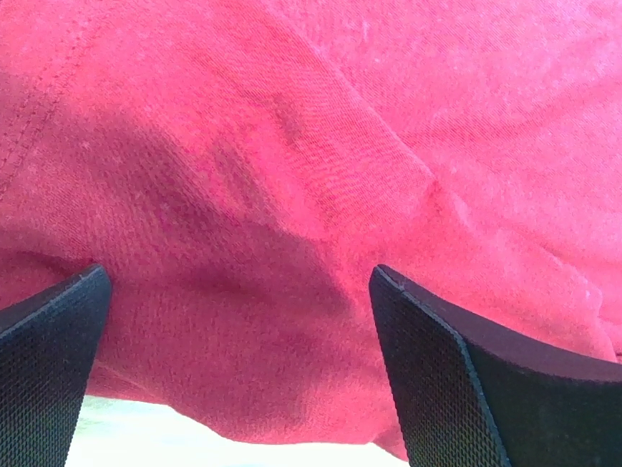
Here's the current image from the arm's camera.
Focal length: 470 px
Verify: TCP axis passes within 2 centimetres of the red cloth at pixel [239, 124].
No

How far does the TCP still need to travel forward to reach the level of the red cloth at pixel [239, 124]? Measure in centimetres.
3.8

